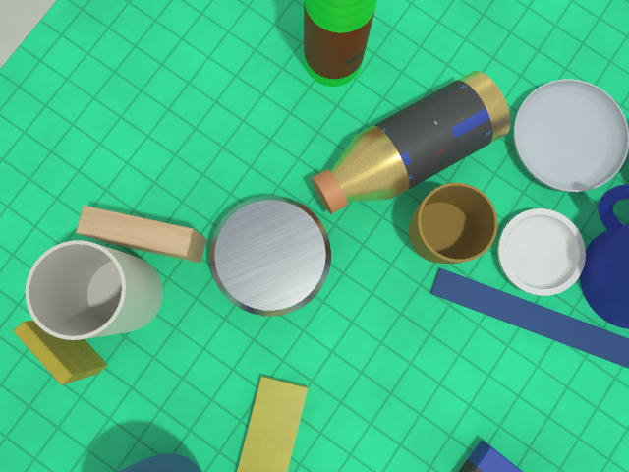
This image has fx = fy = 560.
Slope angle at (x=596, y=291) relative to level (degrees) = 90
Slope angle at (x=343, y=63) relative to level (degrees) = 90
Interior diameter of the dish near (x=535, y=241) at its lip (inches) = 2.2
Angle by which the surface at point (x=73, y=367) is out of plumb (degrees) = 0
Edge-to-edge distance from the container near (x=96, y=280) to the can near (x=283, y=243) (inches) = 1.6
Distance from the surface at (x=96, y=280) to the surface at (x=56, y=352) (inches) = 2.9
